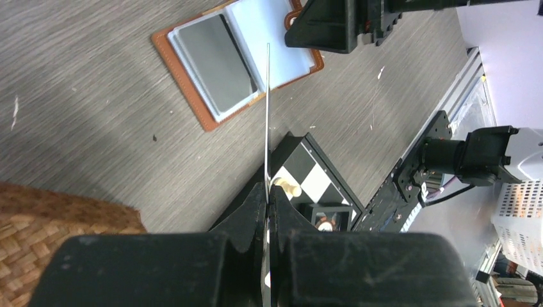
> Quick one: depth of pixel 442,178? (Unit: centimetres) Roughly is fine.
56 centimetres
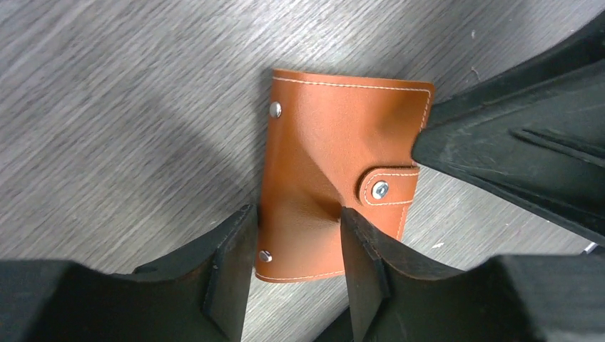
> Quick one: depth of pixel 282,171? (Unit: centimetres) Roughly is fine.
13 centimetres
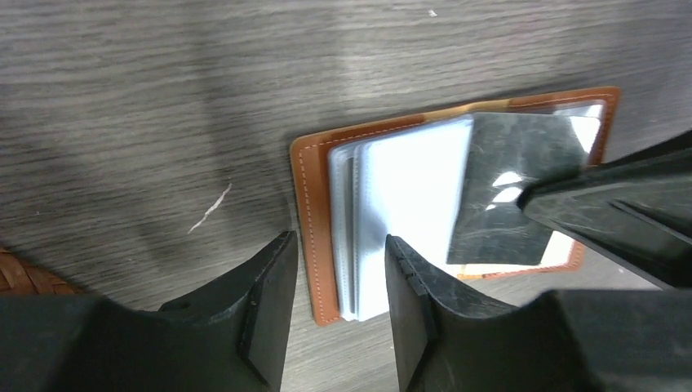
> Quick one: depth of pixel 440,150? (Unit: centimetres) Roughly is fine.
15 centimetres
